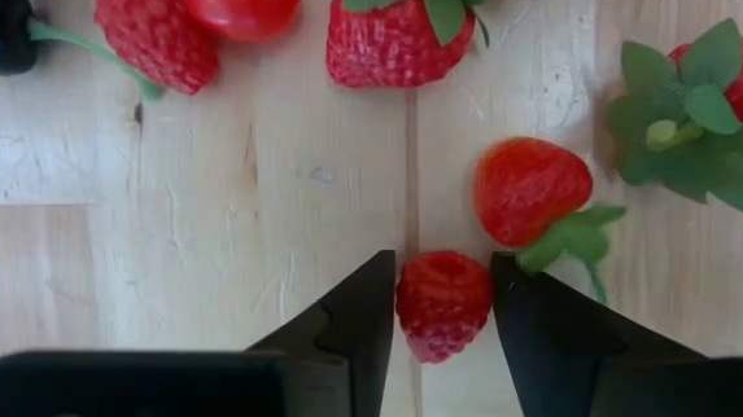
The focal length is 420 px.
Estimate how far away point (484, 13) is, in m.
0.102
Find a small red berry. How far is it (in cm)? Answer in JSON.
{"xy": [442, 301], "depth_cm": 9.6}
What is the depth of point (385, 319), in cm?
8.7
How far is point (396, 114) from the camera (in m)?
0.108
